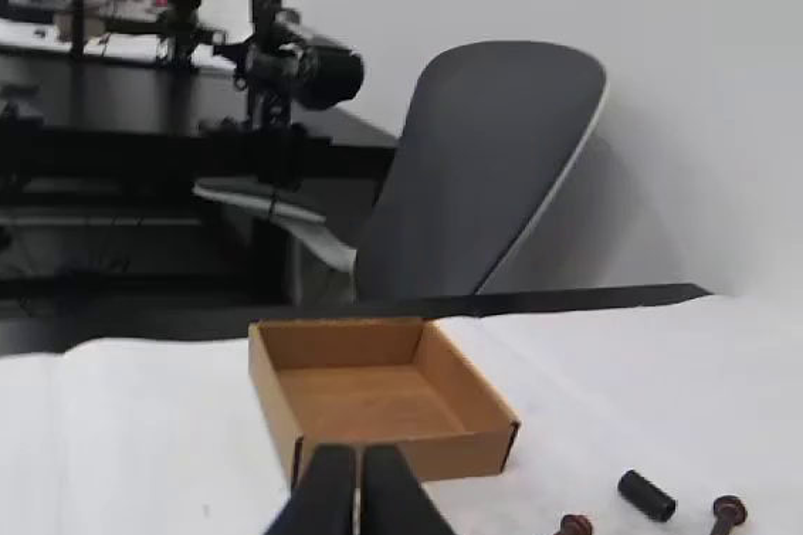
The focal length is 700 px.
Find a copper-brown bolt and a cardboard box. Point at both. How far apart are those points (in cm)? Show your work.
Copper-brown bolt: at (573, 532), depth ≈ 40.9 cm
Cardboard box: at (346, 382), depth ≈ 54.3 cm
Difference in the image plane ≈ 15.1 cm
Depth difference = 54.3 - 40.9 = 13.4 cm
Total distance = √(difference in the image plane² + depth difference²) = √(15.1² + 13.4²) = 20.2 cm
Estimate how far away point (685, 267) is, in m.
0.933
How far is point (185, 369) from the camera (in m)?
0.527
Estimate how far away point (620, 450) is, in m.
0.516
